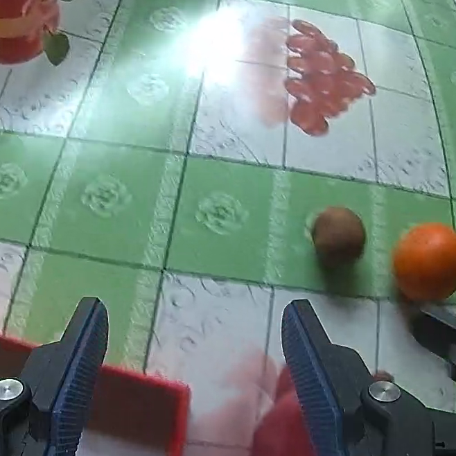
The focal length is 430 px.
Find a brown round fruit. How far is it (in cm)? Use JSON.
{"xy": [338, 233], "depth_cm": 16.9}
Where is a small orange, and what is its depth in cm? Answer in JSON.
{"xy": [431, 254], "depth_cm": 15.6}
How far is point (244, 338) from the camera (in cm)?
16.8
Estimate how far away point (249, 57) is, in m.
0.237
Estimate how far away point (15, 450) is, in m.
0.065
